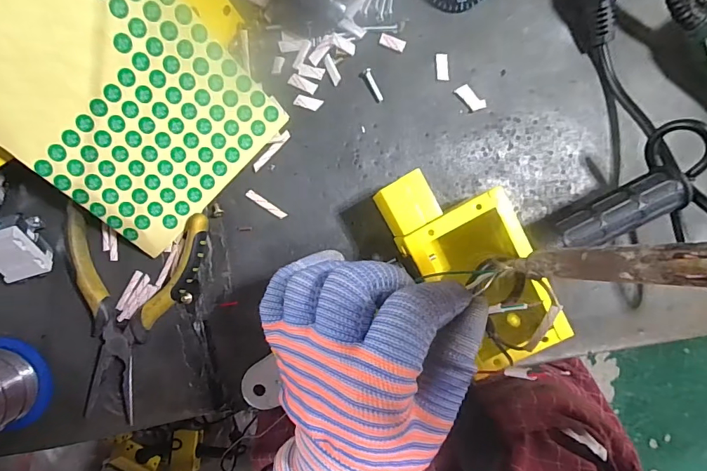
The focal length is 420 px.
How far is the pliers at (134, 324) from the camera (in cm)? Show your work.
Edges: (204, 214), (84, 415)
True span across the line of sight ≈ 15.9 cm
Span in the image = √((204 − 84)² + (415 − 214)²) = 234 px
Depth = focal length × true span / span in the image = 420 × 15.9 / 234 = 28.5 cm
